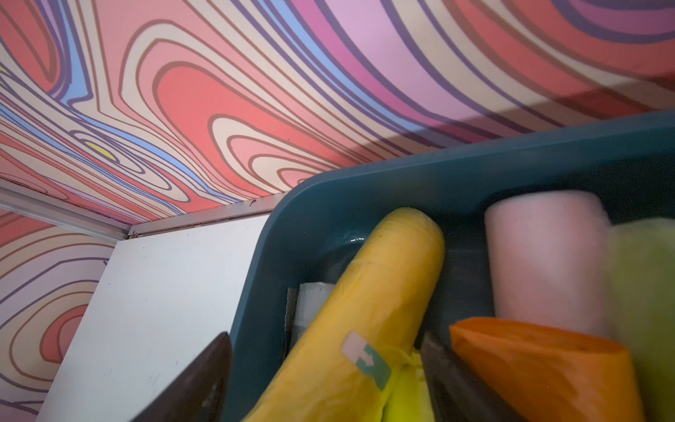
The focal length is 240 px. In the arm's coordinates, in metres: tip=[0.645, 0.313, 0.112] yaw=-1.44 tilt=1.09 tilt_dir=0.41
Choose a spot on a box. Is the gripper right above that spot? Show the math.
Box: at (402, 182)
Going straight down, the gripper lands at: (347, 349)
Offset right in the image ≈ 0.037 m
Offset up in the image ≈ 0.083 m
Image right, in the arm's axes = (cos(yaw), sin(yaw)) = (cos(-1.44), sin(-1.44)) = (0.130, -0.991)
Image up, in the arm's axes = (-sin(yaw), cos(yaw)) = (0.991, 0.130)
Move = offset right × image right + offset up × image up = 0.037 × (0.130, -0.991) + 0.083 × (0.991, 0.130) = (0.087, -0.026) m
New position = tip + move = (0.645, 0.313) + (0.087, -0.026) = (0.732, 0.287) m
Distance to move = √(0.087² + (-0.026)²) = 0.091 m
Lined up (within 0.02 m)? 0.091 ≥ 0.02, so no
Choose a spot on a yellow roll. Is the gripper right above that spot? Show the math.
Yellow roll: at (387, 277)
Going straight down, the gripper lands at: (347, 349)
Offset right in the image ≈ 0.019 m
Offset up in the image ≈ 0.033 m
Image right, in the arm's axes = (cos(yaw), sin(yaw)) = (cos(-1.44), sin(-1.44)) = (0.130, -0.991)
Image up, in the arm's axes = (-sin(yaw), cos(yaw)) = (0.991, 0.130)
Move = offset right × image right + offset up × image up = 0.019 × (0.130, -0.991) + 0.033 × (0.991, 0.130) = (0.035, -0.015) m
New position = tip + move = (0.645, 0.313) + (0.035, -0.015) = (0.680, 0.298) m
Distance to move = √(0.035² + (-0.015)²) = 0.038 m
Lined up (within 0.02 m)? 0.038 ≥ 0.02, so no
